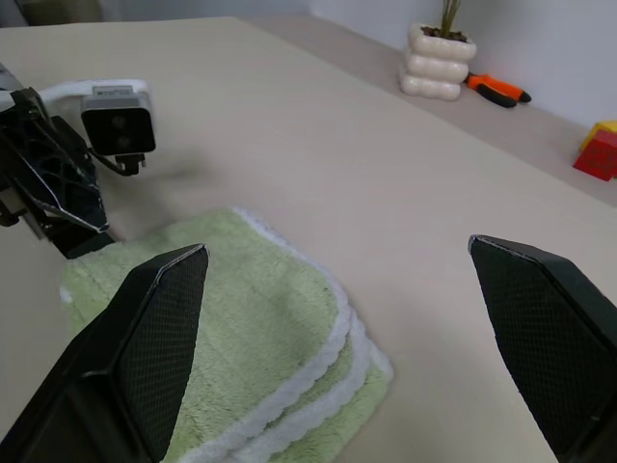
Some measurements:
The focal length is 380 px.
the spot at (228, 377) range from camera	16.9 cm
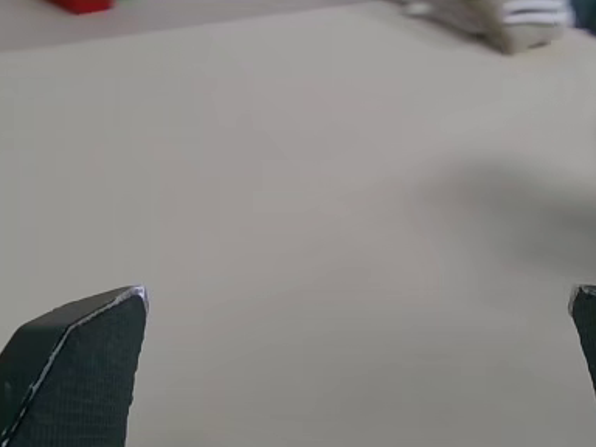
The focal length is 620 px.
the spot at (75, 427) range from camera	7.1 cm
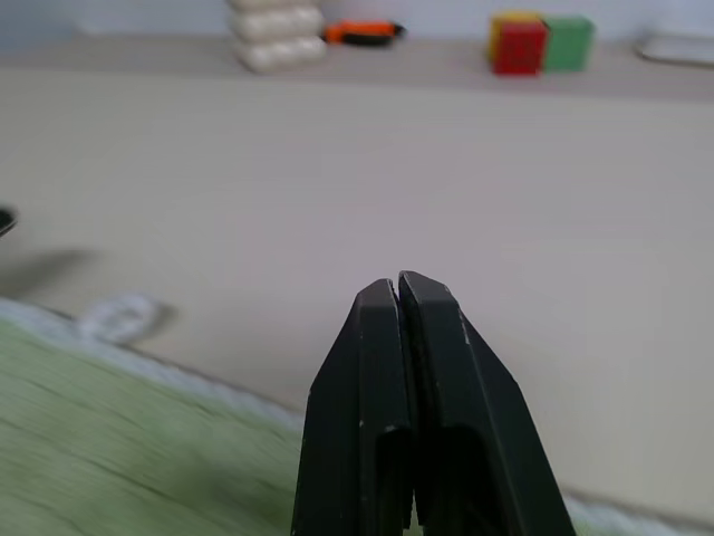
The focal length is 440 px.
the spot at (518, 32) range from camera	38.4 cm
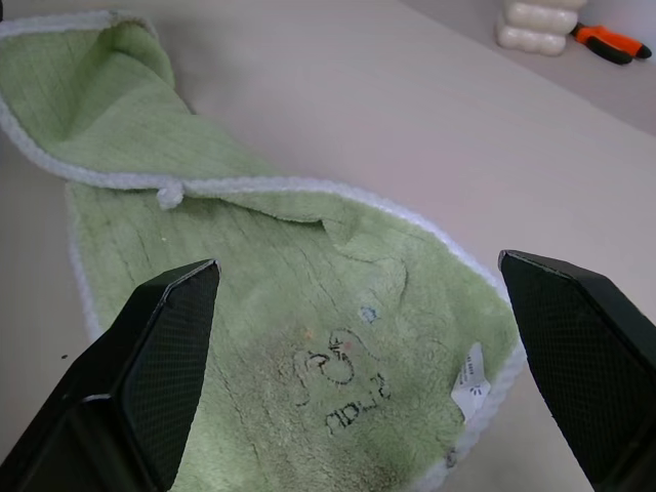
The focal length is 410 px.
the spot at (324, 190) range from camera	24.9 cm
